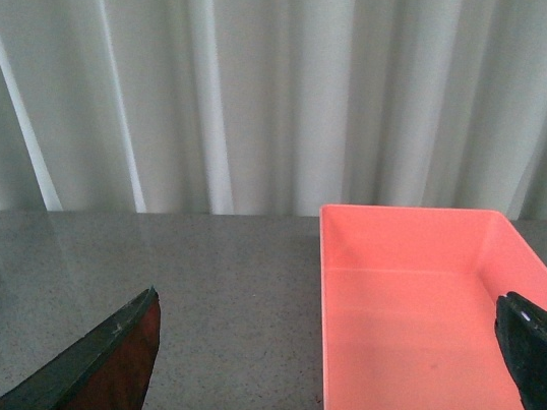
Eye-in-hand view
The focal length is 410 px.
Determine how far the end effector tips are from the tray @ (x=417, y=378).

0.387 m

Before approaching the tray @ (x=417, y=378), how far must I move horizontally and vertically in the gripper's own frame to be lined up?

right by 0.129 m, down by 0.300 m

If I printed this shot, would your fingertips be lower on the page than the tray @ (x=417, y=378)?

no

